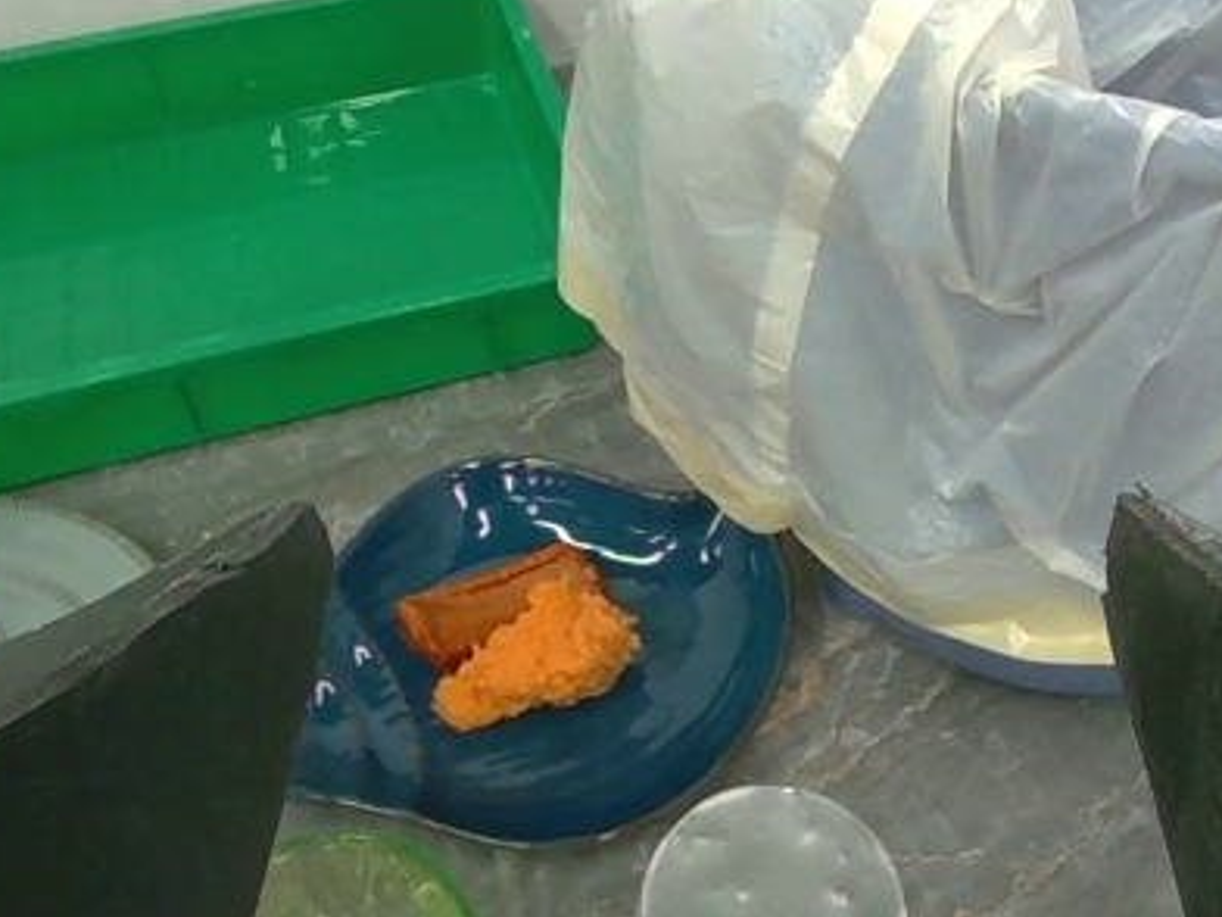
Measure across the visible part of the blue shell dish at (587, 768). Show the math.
True size ~ 13.9 cm
Edge pixels: (509, 841), (591, 475)
Size in pixels = sqrt((591 - 509)**2 + (841 - 475)**2) = 375 px
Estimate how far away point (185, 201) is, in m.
0.671
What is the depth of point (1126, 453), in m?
0.327
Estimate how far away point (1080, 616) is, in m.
0.391
